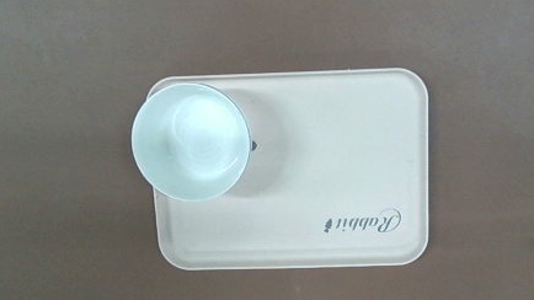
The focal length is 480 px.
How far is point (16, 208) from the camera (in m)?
0.554
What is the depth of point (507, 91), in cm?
51.5
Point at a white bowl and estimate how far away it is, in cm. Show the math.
Pixel: (192, 133)
Edge pixels: (191, 84), (191, 199)
Span in pixels = 199 - 84 = 115 px
Physical span ≈ 11.8 cm
Depth = focal length * physical span / span in pixels = 480 * 11.8 / 115 = 49.3 cm
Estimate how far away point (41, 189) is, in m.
0.550
